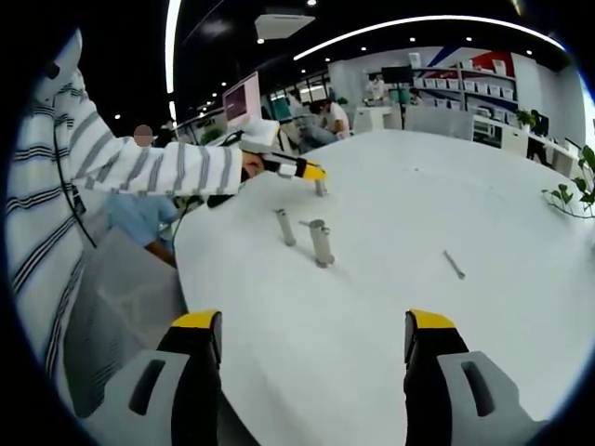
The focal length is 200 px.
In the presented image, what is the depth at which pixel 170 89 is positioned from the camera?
9.476ft

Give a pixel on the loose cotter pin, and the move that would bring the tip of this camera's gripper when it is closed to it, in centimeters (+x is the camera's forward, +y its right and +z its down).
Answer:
(454, 264), offset (7.7, 18.7, -1.2)

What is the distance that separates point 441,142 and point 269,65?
6.135 ft

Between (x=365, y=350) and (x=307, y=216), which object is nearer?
(x=365, y=350)

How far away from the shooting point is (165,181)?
0.286 metres

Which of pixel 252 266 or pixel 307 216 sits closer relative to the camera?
pixel 252 266

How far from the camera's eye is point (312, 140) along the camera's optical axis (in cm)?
227.6

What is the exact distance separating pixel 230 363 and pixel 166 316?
0.130m

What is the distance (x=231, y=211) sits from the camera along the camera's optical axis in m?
0.485

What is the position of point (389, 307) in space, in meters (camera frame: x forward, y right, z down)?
(0.189, 0.088, 0.087)

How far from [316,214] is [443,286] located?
0.258 meters

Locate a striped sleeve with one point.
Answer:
[140, 166]

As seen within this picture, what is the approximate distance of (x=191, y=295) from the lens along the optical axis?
262mm

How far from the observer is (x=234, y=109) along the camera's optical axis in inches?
31.81

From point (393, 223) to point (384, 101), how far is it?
188.71 inches

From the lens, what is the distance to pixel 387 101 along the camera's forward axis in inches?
143.39

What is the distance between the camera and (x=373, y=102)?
156.12 inches

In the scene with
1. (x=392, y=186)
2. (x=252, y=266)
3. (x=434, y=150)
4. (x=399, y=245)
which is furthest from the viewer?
(x=434, y=150)

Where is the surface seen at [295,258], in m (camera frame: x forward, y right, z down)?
(0.288, -0.018, 0.047)
